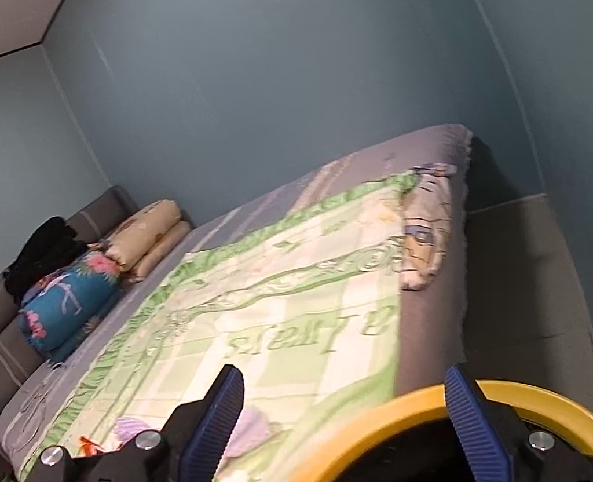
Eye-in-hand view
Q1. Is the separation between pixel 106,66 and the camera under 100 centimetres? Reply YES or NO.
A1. NO

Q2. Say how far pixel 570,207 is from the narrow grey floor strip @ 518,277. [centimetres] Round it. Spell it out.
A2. thirty-three centimetres

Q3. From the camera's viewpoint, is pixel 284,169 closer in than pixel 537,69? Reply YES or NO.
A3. NO

